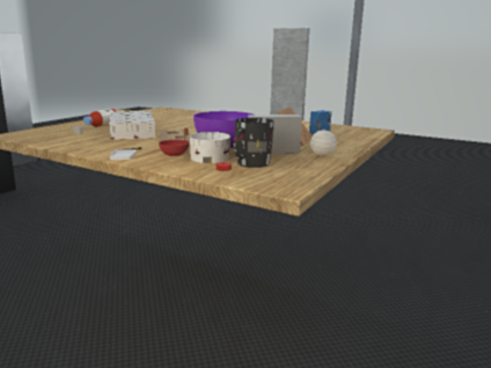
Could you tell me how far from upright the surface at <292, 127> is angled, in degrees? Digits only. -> 0
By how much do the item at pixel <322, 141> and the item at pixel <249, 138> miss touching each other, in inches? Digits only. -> 5.3
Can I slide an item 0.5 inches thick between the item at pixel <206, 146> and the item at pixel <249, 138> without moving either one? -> Yep.
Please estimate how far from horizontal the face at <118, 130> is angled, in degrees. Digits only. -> 90
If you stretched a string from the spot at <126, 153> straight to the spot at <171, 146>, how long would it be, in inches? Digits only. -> 5.6
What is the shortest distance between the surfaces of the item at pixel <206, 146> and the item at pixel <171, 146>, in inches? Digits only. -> 0.4
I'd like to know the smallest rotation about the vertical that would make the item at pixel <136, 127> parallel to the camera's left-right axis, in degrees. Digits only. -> 74
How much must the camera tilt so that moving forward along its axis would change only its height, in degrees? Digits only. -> 72
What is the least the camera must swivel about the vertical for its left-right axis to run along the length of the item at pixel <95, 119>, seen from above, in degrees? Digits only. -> 62
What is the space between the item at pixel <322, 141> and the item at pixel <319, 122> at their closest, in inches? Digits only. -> 8.0
